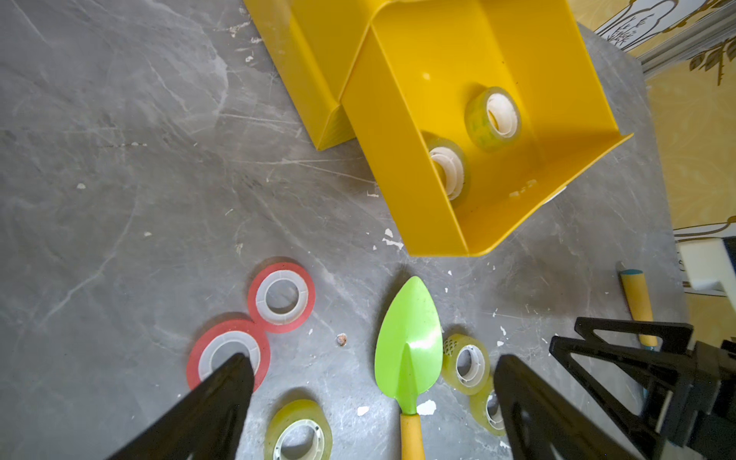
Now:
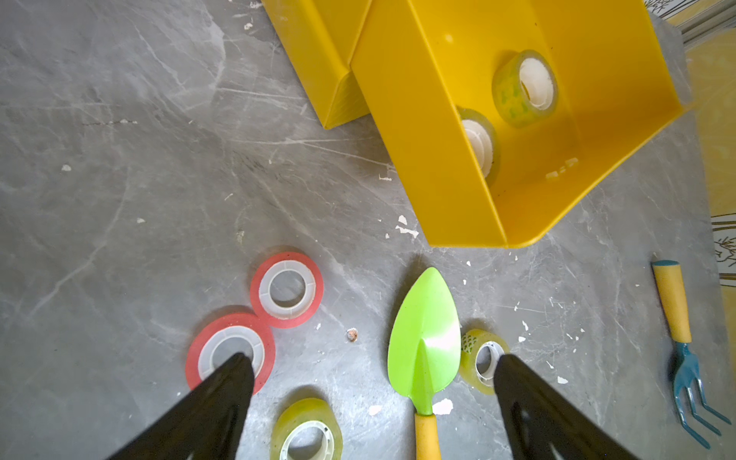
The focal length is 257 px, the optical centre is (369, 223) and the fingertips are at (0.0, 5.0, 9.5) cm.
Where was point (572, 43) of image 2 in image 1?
[533, 80]
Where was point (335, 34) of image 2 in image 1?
[328, 74]
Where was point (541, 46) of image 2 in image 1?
[507, 82]
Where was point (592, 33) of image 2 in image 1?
[548, 72]
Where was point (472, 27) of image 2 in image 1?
[446, 65]
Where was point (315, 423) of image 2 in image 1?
[307, 421]
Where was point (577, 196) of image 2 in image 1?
[525, 214]
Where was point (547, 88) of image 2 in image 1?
[512, 118]
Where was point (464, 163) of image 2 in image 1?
[432, 186]
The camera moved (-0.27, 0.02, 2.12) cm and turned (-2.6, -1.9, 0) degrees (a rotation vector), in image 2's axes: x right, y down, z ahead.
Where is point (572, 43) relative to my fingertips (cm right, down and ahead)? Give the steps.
Same point in image 1: (533, 80)
Lens distortion: small
With the camera's turn undone = (533, 80) rotated by (2.6, 1.9, 0) degrees = (550, 61)
Parallax in x = 550 - 572 = -22 px
Pixels from centre = 550 - 369 = 181 px
Depth = (focal length × move right - pixels from centre × move ahead) / parallax = (257 × (-0.27) - 181 × 2.12) / (-22) = (-69.39 - 383.72) / (-22) = -453.11 / (-22) = 20.6 cm
Right of the camera ≈ 16.4 cm
Down from the camera ≈ -13.5 cm
From the fingertips = (right, down, depth) - fingertips = (16.4, -13.5, 20.6) - (0.0, 5.0, 9.5) = (16.4, -18.5, 11.1) cm
Would the fingertips close on that exact spot? no
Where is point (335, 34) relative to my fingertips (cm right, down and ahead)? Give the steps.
Same point in image 1: (328, 74)
Lens distortion: small
With the camera's turn undone = (328, 74) rotated by (2.6, 1.9, 0) degrees = (336, 59)
Parallax in y = 59 - 34 = 25 px
Pixels from centre = 59 - 223 = -164 px
Depth = (focal length × move down - pixels from centre × move ahead) / parallax = (257 × 0.02 - (-164) × 2.12) / 25 = (5.14 - (-347.68)) / 25 = 352.82 / 25 = 14.1 cm
Right of the camera ≈ -1.8 cm
Down from the camera ≈ -9.7 cm
From the fingertips = (right, down, depth) - fingertips = (-1.8, -9.7, 14.1) - (0.0, 5.0, 9.5) = (-1.8, -14.7, 4.6) cm
Would the fingertips close on that exact spot? no
